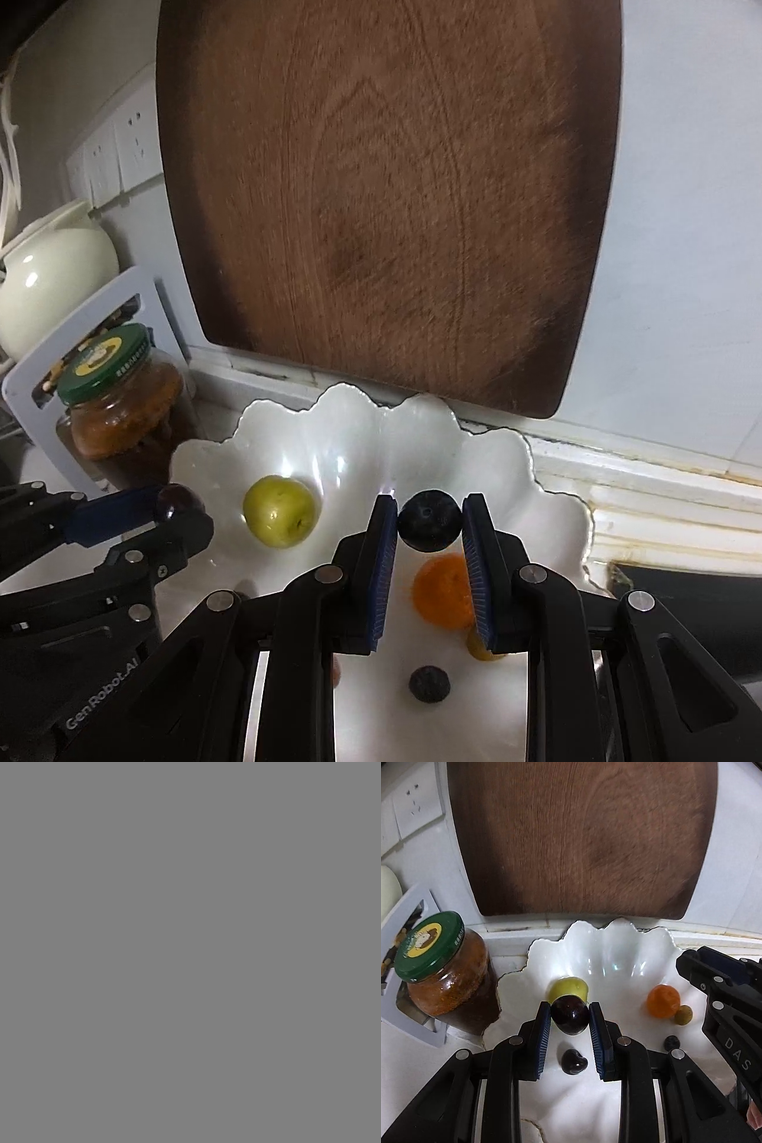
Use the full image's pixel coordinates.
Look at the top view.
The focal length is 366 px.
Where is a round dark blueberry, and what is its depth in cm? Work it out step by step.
Pixel: (430, 521)
Endpoints: (410, 498), (449, 545)
Size in the image = √((449 - 410)² + (545 - 498)²) = 61 px
Physical size ≈ 2.1 cm
Depth = focal length × physical size / size in the image = 366 × 2.1 / 61 = 12.6 cm
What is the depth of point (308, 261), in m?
0.18
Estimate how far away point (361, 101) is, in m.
0.11
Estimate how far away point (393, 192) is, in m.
0.14
